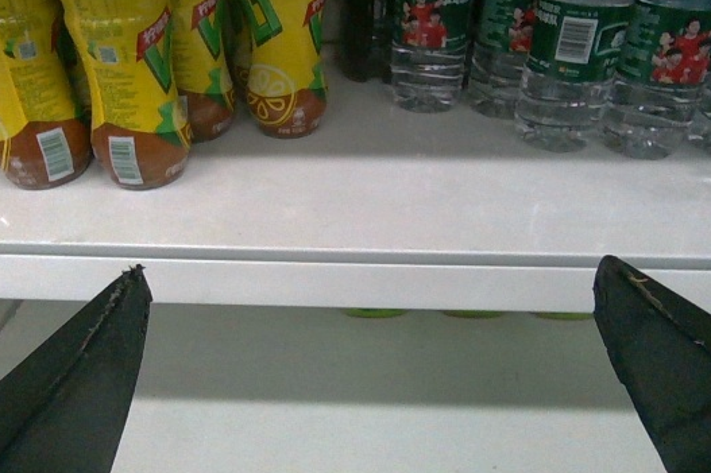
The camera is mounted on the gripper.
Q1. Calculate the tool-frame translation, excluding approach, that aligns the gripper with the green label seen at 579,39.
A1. The gripper should go 0.174 m right and 0.043 m down.

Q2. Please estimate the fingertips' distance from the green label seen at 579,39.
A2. Estimated at 0.344 m.

